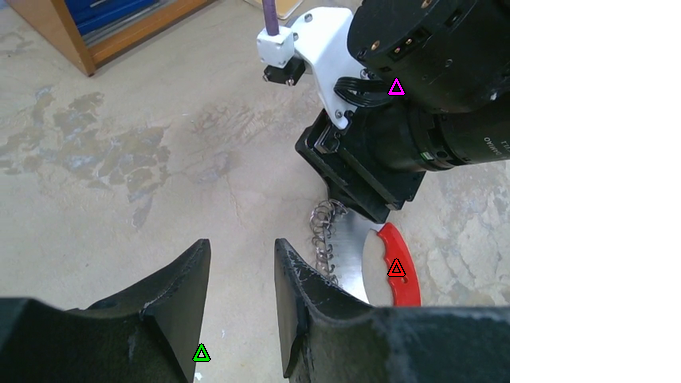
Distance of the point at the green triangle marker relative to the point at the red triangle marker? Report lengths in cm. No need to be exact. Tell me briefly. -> Around 20 centimeters.
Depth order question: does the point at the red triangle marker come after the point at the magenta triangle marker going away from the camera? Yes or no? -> yes
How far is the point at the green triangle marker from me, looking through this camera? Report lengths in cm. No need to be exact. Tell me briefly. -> 26 centimeters, roughly.
